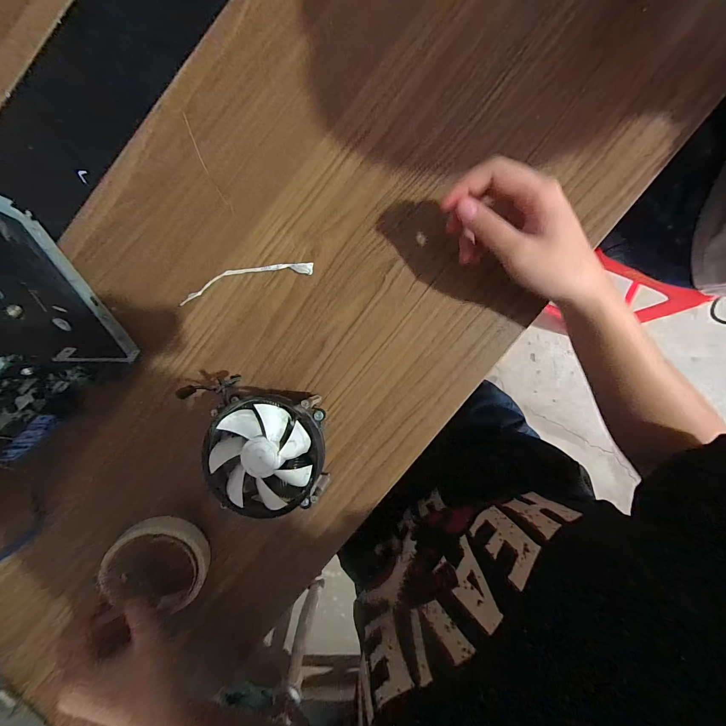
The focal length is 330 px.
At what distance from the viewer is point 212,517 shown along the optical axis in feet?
1.05

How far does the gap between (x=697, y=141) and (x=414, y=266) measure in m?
0.44

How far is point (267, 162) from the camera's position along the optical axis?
32.8 cm

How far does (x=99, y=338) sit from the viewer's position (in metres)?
0.31

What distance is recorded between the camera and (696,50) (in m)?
0.29

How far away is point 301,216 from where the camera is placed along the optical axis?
1.064 ft

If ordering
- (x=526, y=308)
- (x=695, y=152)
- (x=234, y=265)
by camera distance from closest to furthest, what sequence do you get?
(x=526, y=308) → (x=234, y=265) → (x=695, y=152)

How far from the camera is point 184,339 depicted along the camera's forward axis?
1.098 ft

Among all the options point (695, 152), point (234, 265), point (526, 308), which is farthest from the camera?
point (695, 152)

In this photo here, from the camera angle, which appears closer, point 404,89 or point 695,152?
point 404,89

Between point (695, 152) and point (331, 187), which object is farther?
point (695, 152)

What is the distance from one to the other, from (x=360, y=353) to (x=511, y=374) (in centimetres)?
83.7

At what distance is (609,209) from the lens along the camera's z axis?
29.2 centimetres

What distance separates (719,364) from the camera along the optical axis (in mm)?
967

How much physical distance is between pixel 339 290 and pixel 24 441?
354 mm

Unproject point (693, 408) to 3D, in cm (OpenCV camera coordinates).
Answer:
(27.3, 3.8, 27.2)

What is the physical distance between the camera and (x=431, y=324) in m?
0.31

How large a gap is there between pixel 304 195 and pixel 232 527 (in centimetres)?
33.3

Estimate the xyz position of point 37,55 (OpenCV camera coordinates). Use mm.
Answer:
(-341, -322, 346)

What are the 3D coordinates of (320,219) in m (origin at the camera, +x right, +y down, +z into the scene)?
(-0.041, -0.140, 0.322)

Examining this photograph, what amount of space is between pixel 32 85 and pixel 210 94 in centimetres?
19.7

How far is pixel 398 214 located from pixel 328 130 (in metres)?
0.11
